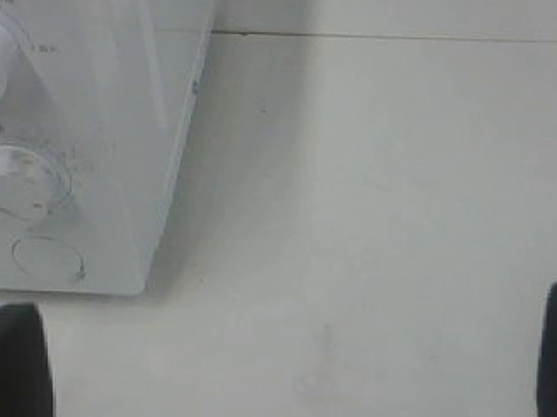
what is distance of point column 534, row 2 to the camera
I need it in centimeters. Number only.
60.8
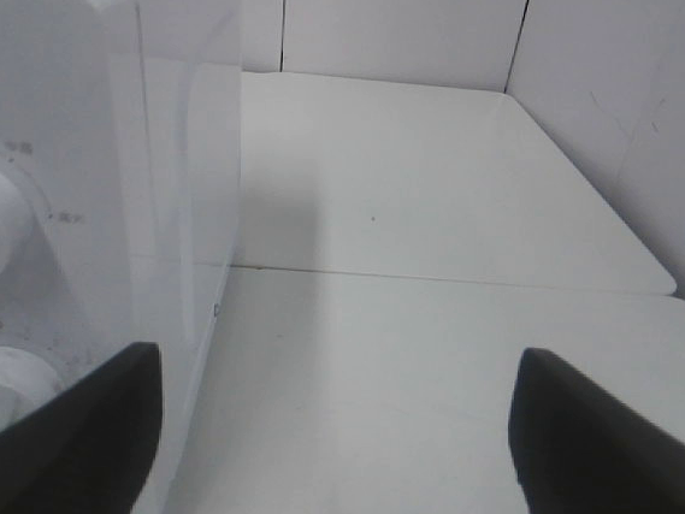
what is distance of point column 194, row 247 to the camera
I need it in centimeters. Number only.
28.8
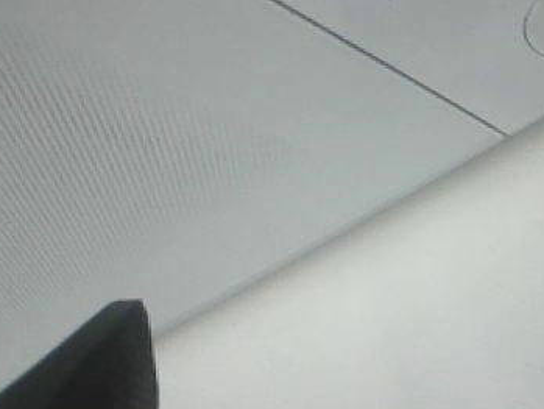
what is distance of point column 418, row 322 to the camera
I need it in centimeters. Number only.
25.2
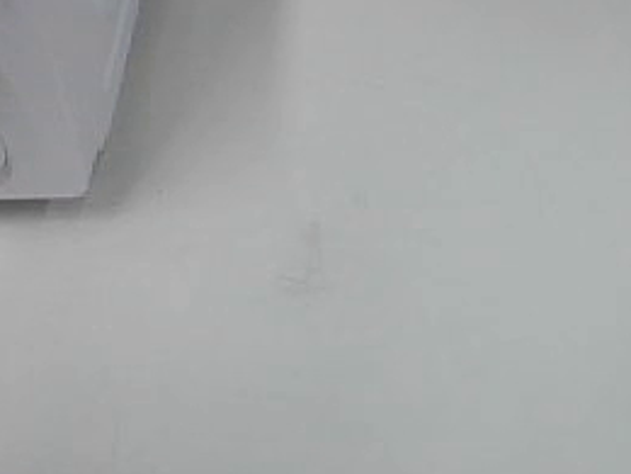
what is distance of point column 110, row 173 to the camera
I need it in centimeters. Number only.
54.6
